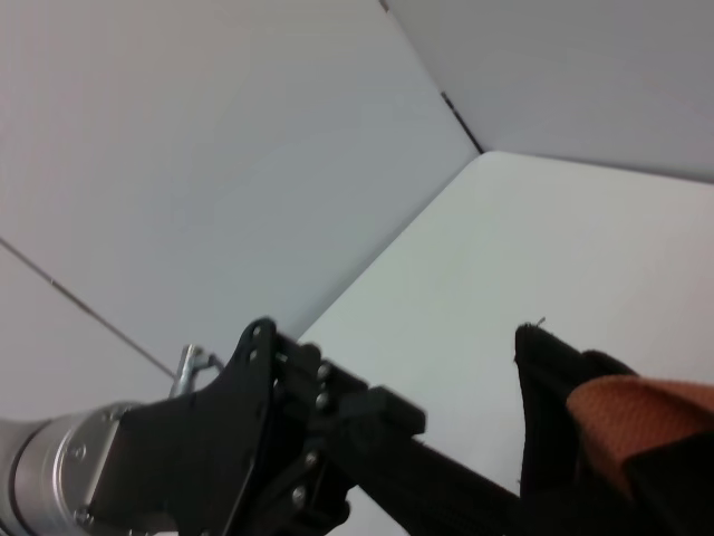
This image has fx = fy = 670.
From the viewpoint of this shot, is the point at column 401, row 228 under 40 cm away? Write 1 for yes and 0 for no.
=> 0
Would you say the point at column 495, row 446 lies more than 31 cm from where the camera is? Write 1 for yes and 0 for no.
=> 1
depth from camera for the point at column 155, row 268
=> 61.8 cm
Is the point at column 394, row 121 nearer to the point the photo was taken from than the point at column 428, row 407? Write 1 for yes and 0 for no.
=> 0
Tell me the distance between the camera and the point at column 669, row 187.
=> 54.5 cm
Along the viewing direction, how far away is the point at column 563, row 199?
=> 61.7 cm
So how far is the point at column 428, row 407 from the point at column 155, row 268?
=> 27.8 cm
